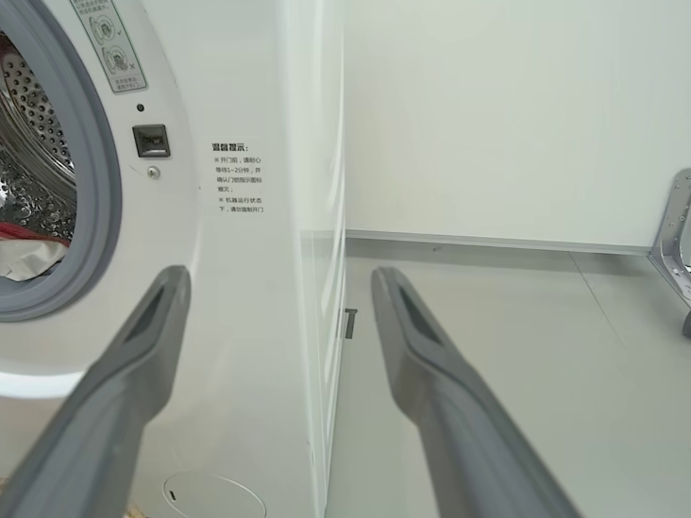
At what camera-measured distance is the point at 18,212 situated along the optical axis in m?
0.400

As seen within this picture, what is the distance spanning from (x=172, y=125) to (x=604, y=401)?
689mm

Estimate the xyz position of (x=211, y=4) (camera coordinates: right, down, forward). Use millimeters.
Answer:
(-64, -124, 211)

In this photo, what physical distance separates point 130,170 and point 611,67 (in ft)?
2.376

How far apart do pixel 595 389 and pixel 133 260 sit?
667mm

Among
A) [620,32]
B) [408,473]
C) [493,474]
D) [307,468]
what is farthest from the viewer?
[620,32]

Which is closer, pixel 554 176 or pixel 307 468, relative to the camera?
pixel 307 468

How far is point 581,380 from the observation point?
0.736 metres

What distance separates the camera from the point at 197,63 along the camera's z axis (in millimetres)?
226

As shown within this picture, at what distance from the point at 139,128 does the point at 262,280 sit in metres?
0.123

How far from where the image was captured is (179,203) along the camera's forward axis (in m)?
0.289

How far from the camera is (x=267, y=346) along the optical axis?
33.2 centimetres

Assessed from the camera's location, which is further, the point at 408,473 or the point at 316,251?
the point at 408,473

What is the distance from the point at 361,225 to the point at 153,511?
1.960ft

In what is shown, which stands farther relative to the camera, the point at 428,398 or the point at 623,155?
the point at 623,155

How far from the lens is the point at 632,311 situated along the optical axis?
2.848ft

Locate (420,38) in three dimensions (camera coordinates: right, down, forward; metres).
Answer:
(0.112, -0.335, 0.715)

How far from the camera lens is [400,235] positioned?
0.919m

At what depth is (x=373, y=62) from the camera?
0.737m

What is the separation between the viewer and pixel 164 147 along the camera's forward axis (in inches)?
10.58

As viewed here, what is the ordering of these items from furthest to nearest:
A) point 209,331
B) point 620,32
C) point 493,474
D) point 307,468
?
point 620,32 > point 307,468 > point 209,331 > point 493,474

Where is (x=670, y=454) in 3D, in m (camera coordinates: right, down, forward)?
(0.394, 0.239, 0.640)

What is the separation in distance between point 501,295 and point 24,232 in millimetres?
771
